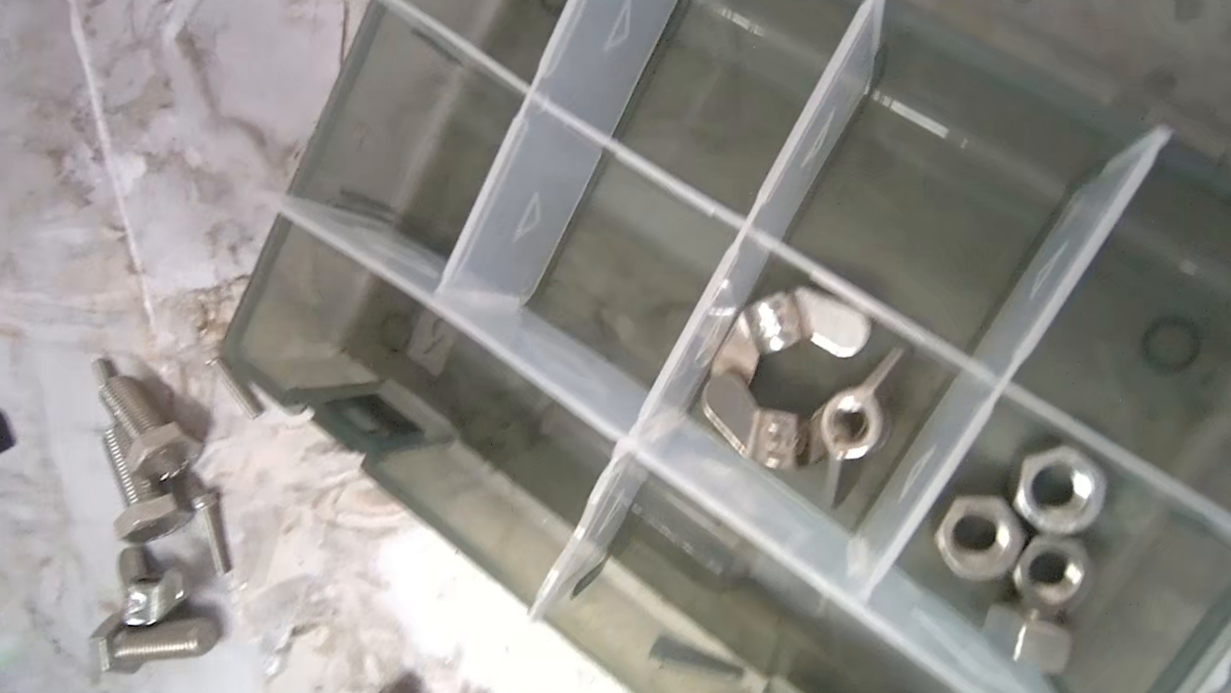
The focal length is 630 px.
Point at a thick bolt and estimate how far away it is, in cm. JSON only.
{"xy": [163, 447], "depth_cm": 27.4}
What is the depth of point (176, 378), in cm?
29.4
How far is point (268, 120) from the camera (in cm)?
27.6
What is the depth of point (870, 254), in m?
0.215
